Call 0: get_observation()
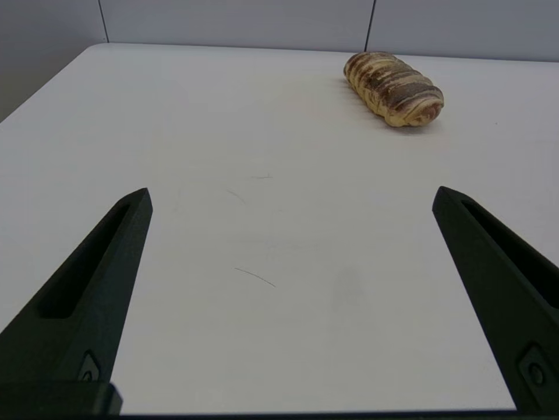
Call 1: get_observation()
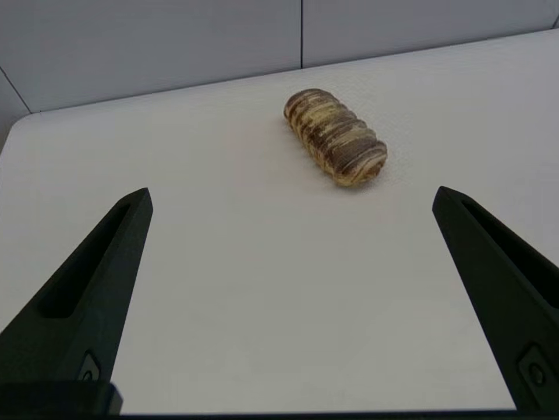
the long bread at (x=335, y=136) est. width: 0.067 m
